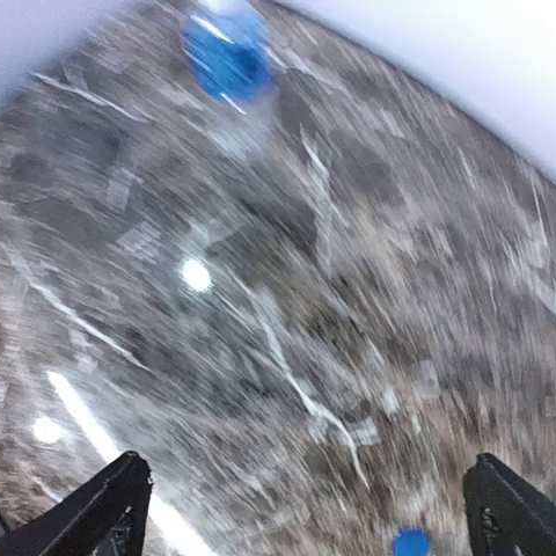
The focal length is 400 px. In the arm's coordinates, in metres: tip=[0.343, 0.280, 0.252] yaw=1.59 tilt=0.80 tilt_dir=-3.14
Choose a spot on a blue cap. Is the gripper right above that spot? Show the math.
Blue cap: at (412, 541)
Spot straight below the gripper: (307, 437)
Error right in the picture ≈ 0.092 m
Error up in the picture ≈ -0.100 m
Picture right, in the arm's axes = (cos(yaw), sin(yaw)) = (cos(1.59), sin(1.59)) = (-0.019, 1.000)
Picture up, in the arm's axes = (-sin(yaw), cos(yaw)) = (-1.000, -0.019)
Move = error right · picture right + error up · picture up = 0.092 · (-0.019, 1.000) + (-0.100) · (-1.000, -0.019) = (0.098, 0.094) m
Goal = tip + move = (0.343, 0.280) + (0.098, 0.094) = (0.441, 0.374) m
Length of the move = √(0.098² + 0.094²) = 0.136 m
Lined up (within 0.02 m)? 0.136 ≥ 0.02, so no
